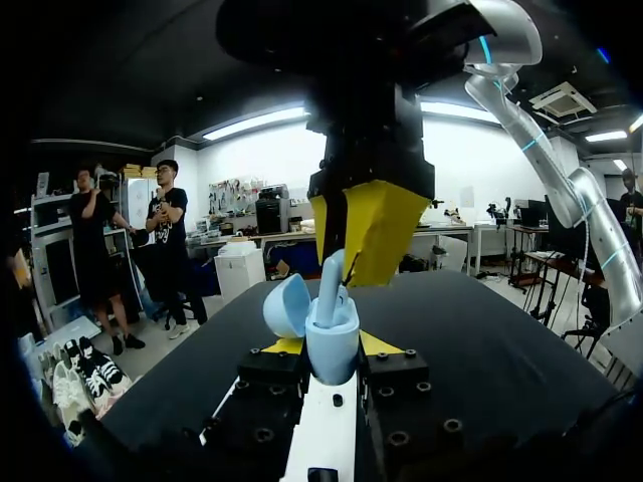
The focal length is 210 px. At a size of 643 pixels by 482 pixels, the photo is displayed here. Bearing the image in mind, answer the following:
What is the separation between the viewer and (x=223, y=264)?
2.054m

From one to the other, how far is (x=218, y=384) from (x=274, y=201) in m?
2.547

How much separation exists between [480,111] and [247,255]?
147.12 inches

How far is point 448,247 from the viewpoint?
8.752ft

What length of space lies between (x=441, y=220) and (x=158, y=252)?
310.9 centimetres

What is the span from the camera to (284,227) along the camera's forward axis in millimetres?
2672

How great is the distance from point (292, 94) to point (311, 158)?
1.040m

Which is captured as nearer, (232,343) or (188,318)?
(232,343)

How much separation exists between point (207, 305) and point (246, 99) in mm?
2991

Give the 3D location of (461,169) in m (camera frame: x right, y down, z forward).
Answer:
(1.917, -1.280, 2.648)

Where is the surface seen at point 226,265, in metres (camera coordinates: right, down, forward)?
(-1.167, 0.136, 2.049)

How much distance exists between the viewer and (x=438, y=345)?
0.929 feet

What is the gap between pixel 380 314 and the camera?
0.413 metres

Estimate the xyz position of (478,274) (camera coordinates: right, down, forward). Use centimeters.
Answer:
(202.9, 31.0, 251.8)

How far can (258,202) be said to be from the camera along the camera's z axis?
2.576 metres

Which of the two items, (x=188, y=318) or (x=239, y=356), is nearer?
(x=239, y=356)

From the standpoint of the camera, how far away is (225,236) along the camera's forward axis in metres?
2.914

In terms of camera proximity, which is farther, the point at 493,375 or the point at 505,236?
the point at 505,236

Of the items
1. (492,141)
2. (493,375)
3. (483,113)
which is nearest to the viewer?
(493,375)

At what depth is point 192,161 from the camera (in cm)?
296.6

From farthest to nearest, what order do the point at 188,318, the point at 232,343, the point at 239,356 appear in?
the point at 188,318 → the point at 232,343 → the point at 239,356

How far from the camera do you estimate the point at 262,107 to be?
7.963ft

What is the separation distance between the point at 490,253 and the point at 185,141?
18.506 feet
